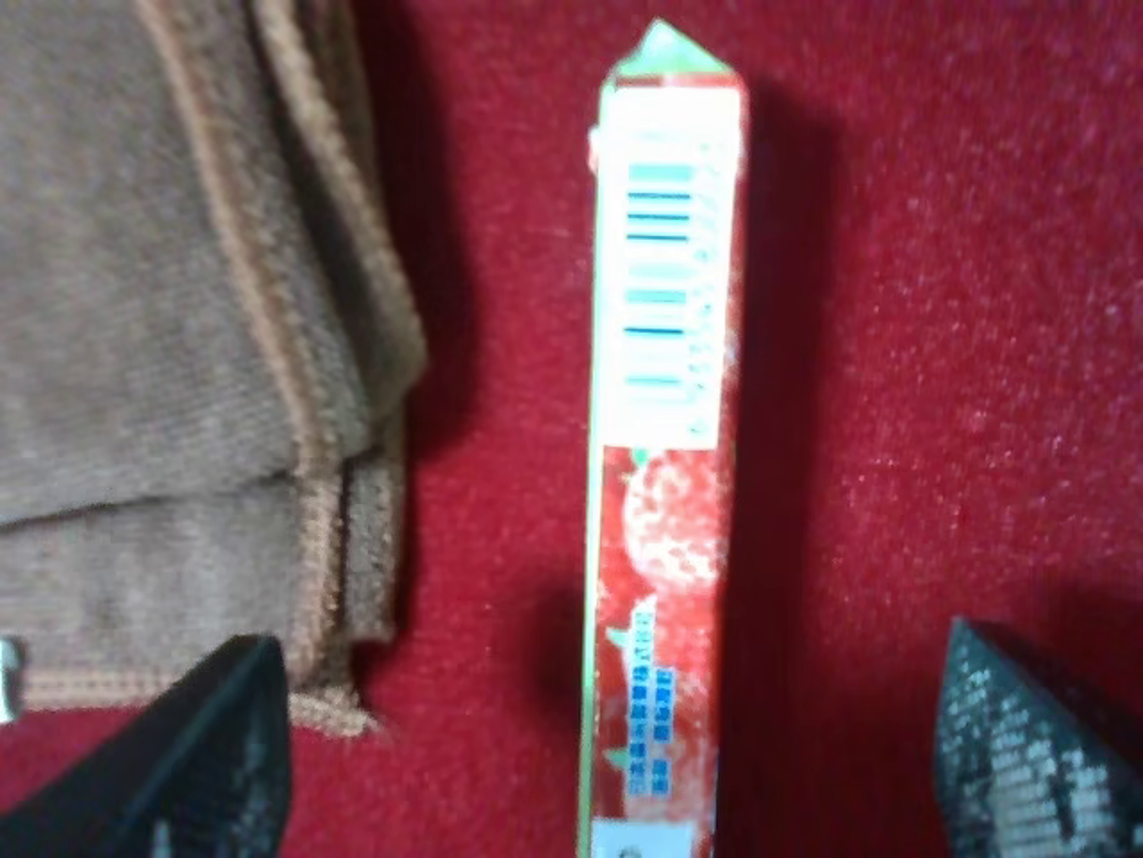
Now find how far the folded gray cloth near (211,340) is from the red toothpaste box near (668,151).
2.3 inches.
